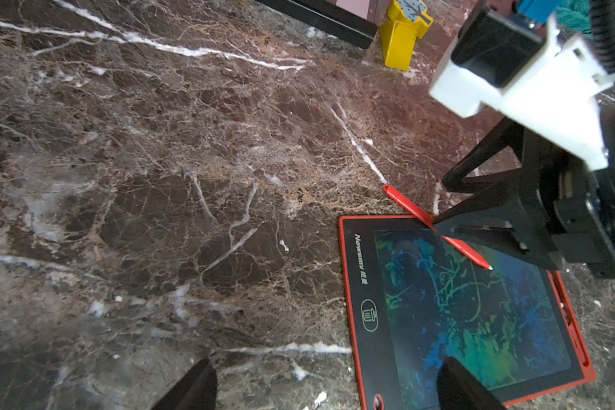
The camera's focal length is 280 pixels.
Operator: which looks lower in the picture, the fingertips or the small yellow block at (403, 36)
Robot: The fingertips are lower in the picture.
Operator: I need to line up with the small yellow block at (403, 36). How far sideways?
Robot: To be in line with the small yellow block at (403, 36), the fingertips should slide 8.2 cm to the right.
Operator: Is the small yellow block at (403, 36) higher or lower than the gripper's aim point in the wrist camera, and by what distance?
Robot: Seen from the wrist camera, the small yellow block at (403, 36) sits off the gripper axis vertically, at 10.8 cm up.
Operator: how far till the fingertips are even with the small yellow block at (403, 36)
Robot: The fingertips would draw even with the small yellow block at (403, 36) after a forward move of 28.1 cm.
